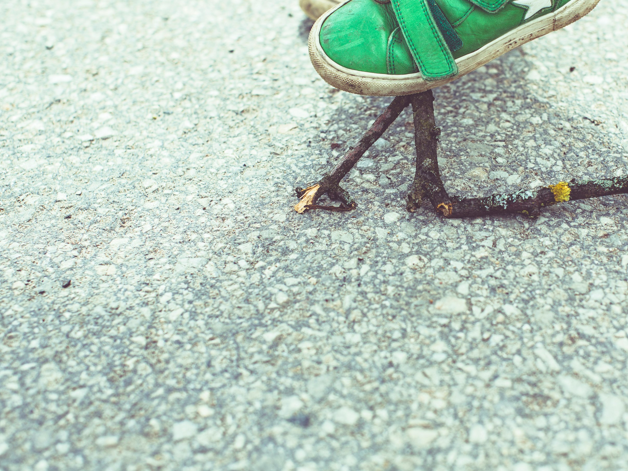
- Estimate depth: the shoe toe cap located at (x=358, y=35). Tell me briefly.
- 48.1 centimeters or so.
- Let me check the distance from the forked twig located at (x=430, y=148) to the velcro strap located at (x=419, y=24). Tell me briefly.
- Close to 7.5 centimeters.
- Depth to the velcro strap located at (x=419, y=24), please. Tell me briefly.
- Maybe 47.7 centimeters.
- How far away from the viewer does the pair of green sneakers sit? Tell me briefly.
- The camera is 48.1 centimeters from the pair of green sneakers.
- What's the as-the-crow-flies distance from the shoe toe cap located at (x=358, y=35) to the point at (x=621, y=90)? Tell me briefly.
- Around 21.4 centimeters, point to point.
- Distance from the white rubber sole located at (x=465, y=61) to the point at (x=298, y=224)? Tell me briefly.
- About 14.4 centimeters, straight-line.
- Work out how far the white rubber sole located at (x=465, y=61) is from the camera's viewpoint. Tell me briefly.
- 49.7 centimeters from the camera.
